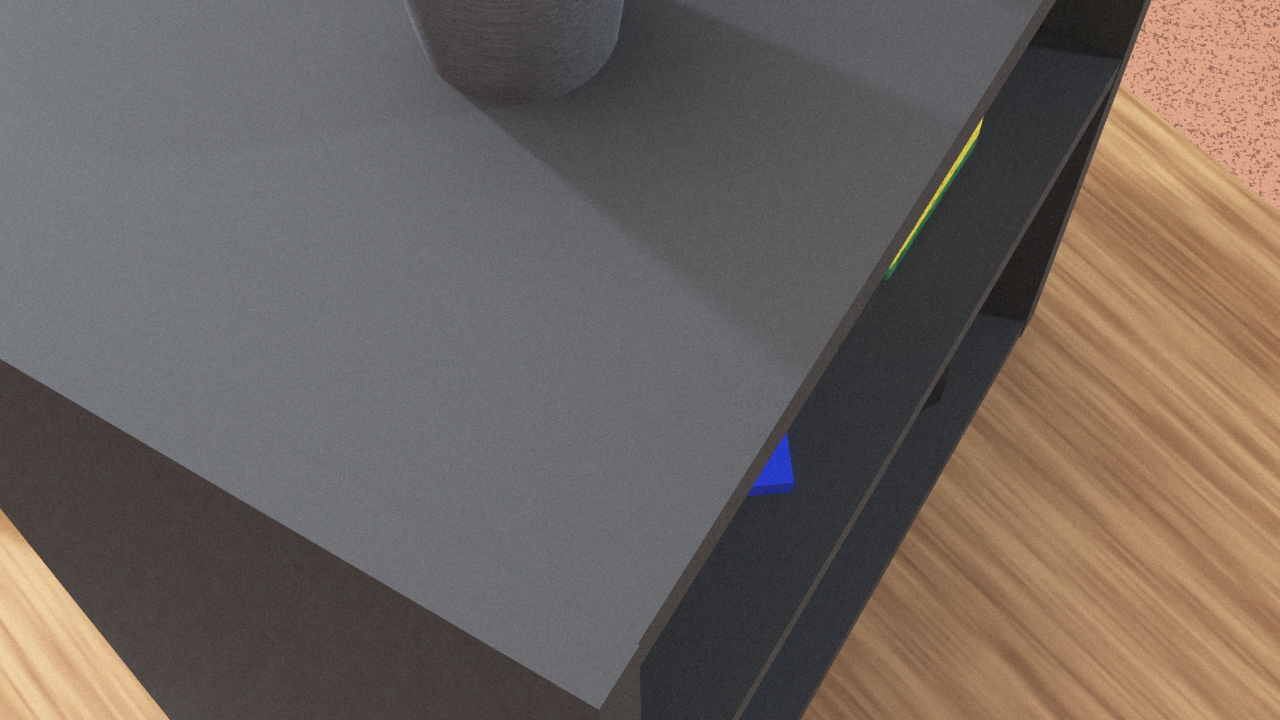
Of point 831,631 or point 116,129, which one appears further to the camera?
point 831,631

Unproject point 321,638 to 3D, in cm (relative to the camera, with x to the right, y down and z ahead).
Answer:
(-7.4, 6.4, 41.0)

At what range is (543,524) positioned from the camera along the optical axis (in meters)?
0.345

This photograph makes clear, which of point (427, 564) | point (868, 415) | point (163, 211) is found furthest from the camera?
point (868, 415)

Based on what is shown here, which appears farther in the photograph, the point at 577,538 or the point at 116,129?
the point at 116,129

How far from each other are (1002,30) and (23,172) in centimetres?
22.0

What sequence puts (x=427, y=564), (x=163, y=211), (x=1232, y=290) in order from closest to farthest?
(x=427, y=564) < (x=163, y=211) < (x=1232, y=290)

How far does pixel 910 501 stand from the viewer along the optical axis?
75.6 cm

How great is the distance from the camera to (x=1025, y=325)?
2.640 ft

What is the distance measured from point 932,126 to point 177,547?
0.200 m

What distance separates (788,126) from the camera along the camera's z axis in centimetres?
39.0

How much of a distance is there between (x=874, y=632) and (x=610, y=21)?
420 millimetres

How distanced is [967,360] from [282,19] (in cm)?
45.3

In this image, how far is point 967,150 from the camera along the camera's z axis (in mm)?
604

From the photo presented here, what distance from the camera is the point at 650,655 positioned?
1.733 feet

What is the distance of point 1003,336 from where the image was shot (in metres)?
0.795

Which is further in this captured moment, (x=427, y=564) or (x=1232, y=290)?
(x=1232, y=290)

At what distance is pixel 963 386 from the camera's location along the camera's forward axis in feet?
2.568

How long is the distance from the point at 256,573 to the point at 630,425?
97mm

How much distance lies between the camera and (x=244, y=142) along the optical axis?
389mm

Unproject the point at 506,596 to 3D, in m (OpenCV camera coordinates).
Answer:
(-0.025, 0.045, 0.337)

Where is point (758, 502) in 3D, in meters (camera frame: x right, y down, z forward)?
(0.037, 0.044, 0.552)

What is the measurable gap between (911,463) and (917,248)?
0.190 meters
